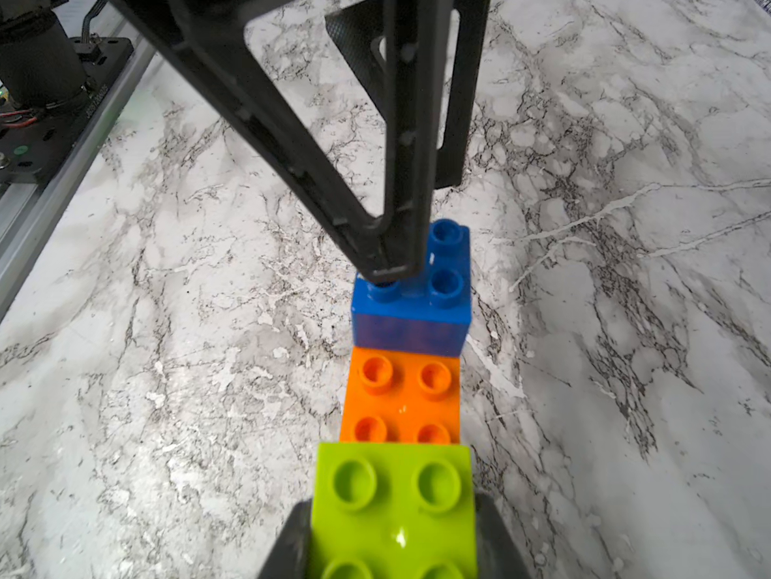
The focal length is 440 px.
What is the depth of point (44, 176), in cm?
34.8
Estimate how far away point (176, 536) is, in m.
0.212
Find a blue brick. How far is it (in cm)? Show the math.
Pixel: (413, 315)
Opposite edges: (354, 288), (470, 288)
Span in pixels = 470 - 354 = 116 px
Physical span ≈ 3.0 cm
Depth = focal length · physical span / span in pixels = 440 · 3.0 / 116 = 11.4 cm
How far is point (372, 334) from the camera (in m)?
0.116
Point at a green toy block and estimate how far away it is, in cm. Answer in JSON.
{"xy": [392, 565], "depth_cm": 8.0}
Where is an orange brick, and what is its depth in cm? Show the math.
Pixel: (400, 405)
Opposite edges: (346, 394), (459, 397)
Span in pixels = √((459 - 346)² + (397 - 394)²) = 113 px
Physical span ≈ 3.0 cm
Depth = focal length · physical span / span in pixels = 440 · 3.0 / 113 = 11.7 cm
